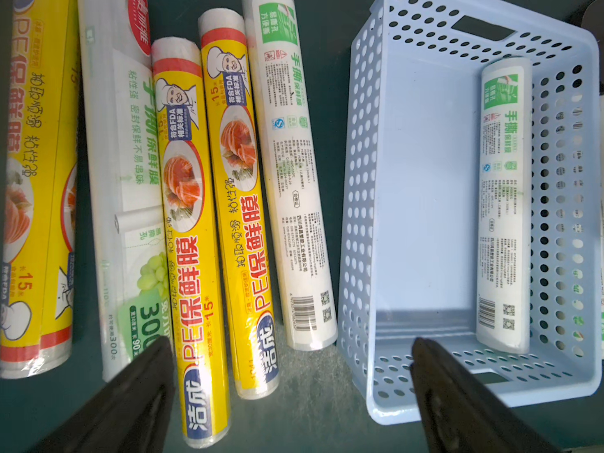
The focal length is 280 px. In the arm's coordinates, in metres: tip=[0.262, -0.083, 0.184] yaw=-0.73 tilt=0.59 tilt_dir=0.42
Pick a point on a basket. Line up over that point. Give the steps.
Basket: at (436, 30)
Where the gripper would land: (254, 276)
Offset right in the picture ≈ 0.180 m
Offset up in the picture ≈ 0.219 m
Picture right, in the arm's axes = (cos(yaw), sin(yaw)) = (cos(-0.73), sin(-0.73)) = (0.745, -0.667)
Picture up, in the arm's axes = (-sin(yaw), cos(yaw)) = (0.667, 0.745)
Move = offset right × picture right + offset up × picture up = 0.180 × (0.745, -0.667) + 0.219 × (0.667, 0.745) = (0.280, 0.043) m
Goal = tip + move = (0.262, -0.083) + (0.280, 0.043) = (0.542, -0.040) m
Distance to move = √(0.280² + 0.043²) = 0.283 m
Lined up already (within 0.02 m)? 0.283 ≥ 0.02, so no
